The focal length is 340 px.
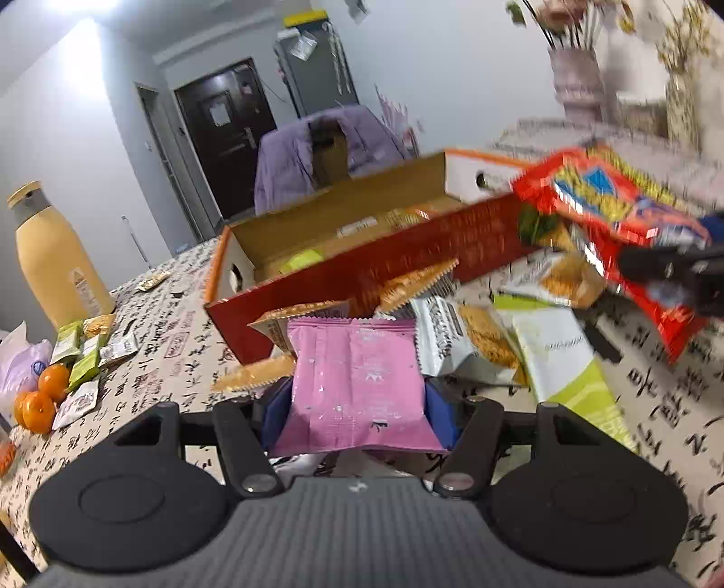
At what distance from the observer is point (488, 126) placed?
1.21 m

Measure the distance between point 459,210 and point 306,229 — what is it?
0.25 m

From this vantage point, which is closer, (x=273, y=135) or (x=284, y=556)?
(x=284, y=556)

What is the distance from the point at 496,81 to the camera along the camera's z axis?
1008 mm

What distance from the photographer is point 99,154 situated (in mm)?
1916

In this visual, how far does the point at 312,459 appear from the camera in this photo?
0.14 m

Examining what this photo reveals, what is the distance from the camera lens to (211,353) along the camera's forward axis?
305mm

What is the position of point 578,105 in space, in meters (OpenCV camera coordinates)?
(0.517, -0.466, 0.576)

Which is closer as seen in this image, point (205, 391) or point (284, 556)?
point (284, 556)

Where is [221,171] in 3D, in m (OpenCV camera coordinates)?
(-1.931, -1.820, 4.195)

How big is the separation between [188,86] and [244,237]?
15.486ft

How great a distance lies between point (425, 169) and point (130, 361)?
47.0 centimetres

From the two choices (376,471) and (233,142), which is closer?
(376,471)

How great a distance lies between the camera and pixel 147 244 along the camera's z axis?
2391 millimetres

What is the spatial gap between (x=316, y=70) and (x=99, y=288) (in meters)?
2.88

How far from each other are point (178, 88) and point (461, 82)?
4.13 metres

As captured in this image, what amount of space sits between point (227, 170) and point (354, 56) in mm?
2657

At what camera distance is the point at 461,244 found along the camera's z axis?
25.8 centimetres

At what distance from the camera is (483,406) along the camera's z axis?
0.10 metres

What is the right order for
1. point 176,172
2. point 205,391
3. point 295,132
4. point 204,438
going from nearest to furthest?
point 204,438 → point 205,391 → point 295,132 → point 176,172

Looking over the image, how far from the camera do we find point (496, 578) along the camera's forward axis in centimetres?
3.3

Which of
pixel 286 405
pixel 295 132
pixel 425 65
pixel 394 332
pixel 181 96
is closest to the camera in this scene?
pixel 286 405

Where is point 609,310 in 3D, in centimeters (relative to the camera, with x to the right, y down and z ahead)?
(18.4, 0.6, 19.9)
